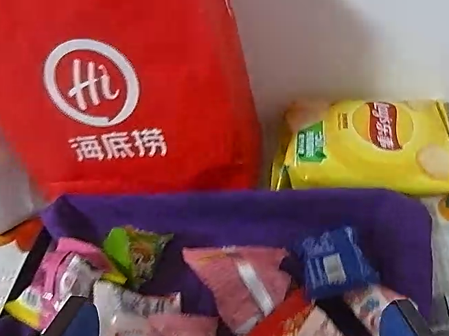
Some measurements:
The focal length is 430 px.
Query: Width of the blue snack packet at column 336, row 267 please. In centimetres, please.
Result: 4.5 centimetres.
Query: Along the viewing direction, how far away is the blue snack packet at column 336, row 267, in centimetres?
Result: 29.0 centimetres.
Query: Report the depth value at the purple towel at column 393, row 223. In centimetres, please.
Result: 32.8 centimetres.
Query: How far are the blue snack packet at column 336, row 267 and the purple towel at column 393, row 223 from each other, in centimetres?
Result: 7.4 centimetres.
